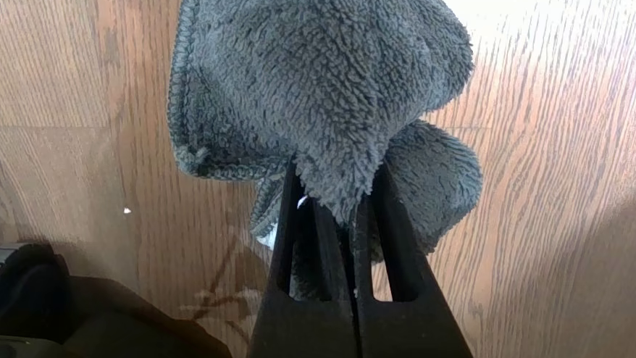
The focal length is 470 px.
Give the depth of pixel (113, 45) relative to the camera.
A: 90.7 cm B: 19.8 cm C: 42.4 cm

C: 42.4 cm

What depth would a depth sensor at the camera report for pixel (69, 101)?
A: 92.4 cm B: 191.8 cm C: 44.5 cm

C: 44.5 cm

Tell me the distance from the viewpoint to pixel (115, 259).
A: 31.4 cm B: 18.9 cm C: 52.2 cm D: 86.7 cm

C: 52.2 cm

